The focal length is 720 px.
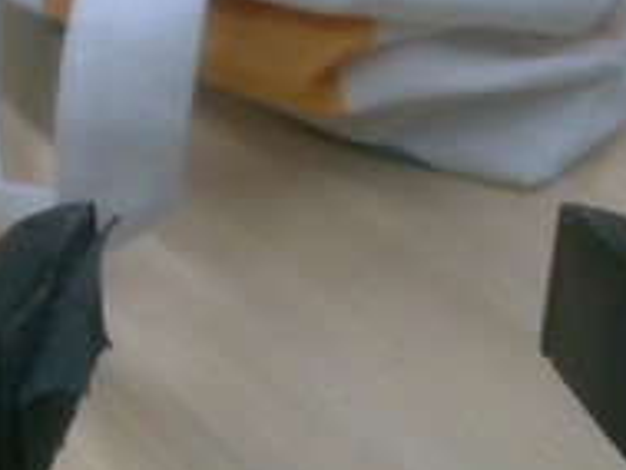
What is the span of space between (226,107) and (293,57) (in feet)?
0.22

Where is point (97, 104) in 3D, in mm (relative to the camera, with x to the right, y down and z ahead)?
(-39, -23, 125)

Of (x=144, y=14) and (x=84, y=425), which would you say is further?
(x=84, y=425)

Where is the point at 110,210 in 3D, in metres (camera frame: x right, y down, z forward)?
(-0.039, -0.005, 0.136)

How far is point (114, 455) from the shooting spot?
168 millimetres

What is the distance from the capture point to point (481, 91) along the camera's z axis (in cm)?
19.0

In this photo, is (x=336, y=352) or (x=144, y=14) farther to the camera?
(x=336, y=352)

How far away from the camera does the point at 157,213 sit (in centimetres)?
13.9

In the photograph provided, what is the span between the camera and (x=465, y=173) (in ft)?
0.72

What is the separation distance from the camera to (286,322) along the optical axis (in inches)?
7.51

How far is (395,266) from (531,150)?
2.08 inches

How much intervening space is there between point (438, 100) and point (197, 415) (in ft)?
0.34

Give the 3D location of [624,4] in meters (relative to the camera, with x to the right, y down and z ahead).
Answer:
(0.087, -0.065, 0.205)

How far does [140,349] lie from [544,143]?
12.7 centimetres

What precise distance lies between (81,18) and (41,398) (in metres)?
0.08

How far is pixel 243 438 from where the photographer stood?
17.3 cm

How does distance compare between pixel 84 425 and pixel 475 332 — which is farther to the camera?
pixel 475 332

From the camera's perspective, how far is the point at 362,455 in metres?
0.17

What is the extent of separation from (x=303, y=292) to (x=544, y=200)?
7.9 centimetres

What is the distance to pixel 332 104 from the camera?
0.18m

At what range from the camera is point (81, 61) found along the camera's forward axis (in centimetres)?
12.3

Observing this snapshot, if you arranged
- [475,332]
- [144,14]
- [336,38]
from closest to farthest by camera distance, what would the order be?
1. [144,14]
2. [336,38]
3. [475,332]

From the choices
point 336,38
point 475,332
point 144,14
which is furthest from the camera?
point 475,332
